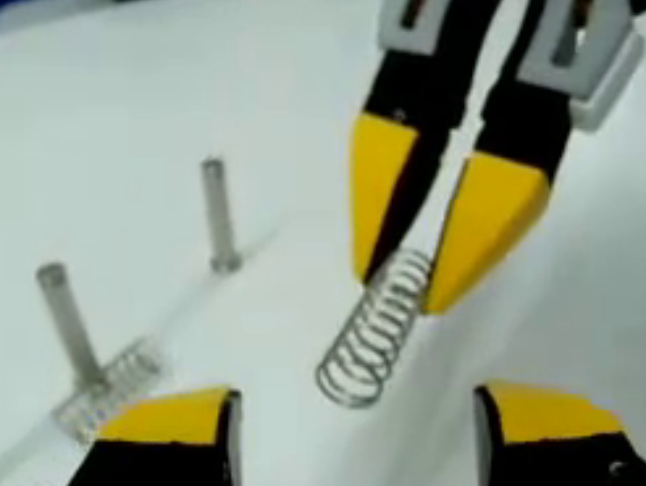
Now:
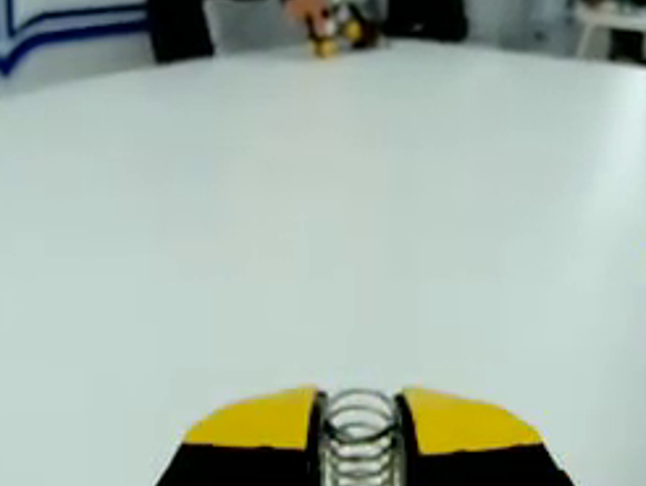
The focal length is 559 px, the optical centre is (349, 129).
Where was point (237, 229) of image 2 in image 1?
[179, 97]
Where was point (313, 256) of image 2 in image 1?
[234, 107]
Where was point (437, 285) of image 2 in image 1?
[323, 117]
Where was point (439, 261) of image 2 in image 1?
[328, 104]
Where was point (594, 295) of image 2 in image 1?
hidden
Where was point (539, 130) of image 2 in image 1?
hidden
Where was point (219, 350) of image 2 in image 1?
[160, 158]
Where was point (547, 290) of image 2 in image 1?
hidden
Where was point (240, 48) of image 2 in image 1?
out of view
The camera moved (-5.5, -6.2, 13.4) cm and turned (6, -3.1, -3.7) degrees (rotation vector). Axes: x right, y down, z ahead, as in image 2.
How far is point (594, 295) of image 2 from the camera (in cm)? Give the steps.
In image 1: hidden, so can't triangulate
Estimated depth ≈ 33.4 cm
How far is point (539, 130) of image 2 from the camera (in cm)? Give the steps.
In image 1: hidden, so can't triangulate
Estimated depth ≈ 73.6 cm
